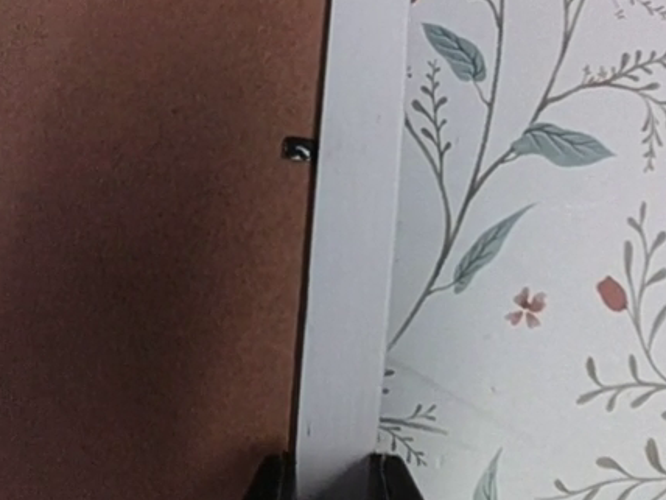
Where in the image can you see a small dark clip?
(299, 151)

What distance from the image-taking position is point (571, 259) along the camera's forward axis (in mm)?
135

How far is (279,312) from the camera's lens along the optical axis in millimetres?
134

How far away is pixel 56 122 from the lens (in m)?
0.14

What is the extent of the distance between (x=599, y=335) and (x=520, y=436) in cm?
3.5

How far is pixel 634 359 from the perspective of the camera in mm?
131

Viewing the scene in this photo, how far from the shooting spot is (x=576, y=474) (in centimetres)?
13.0

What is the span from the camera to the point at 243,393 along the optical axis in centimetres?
13.4

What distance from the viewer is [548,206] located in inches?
5.40

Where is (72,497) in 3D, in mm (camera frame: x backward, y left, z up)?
(-137, 79, -77)

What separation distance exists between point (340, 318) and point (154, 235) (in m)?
0.07

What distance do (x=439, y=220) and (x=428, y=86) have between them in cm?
3.8

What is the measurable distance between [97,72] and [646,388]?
0.19 m

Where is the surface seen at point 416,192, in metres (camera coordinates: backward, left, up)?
(-0.141, -0.022, 0.015)

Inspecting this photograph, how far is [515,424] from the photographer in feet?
0.44
